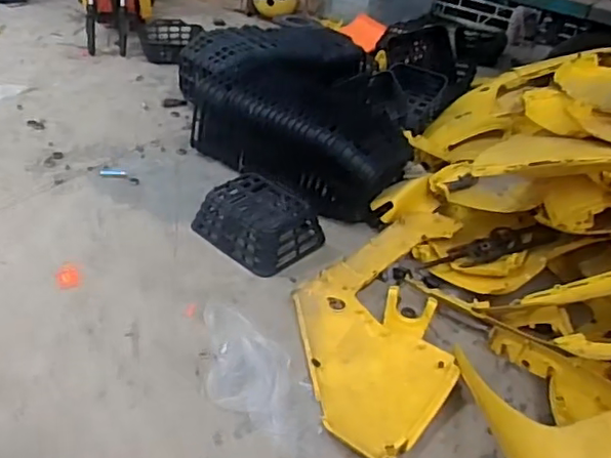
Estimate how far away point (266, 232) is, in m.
1.657
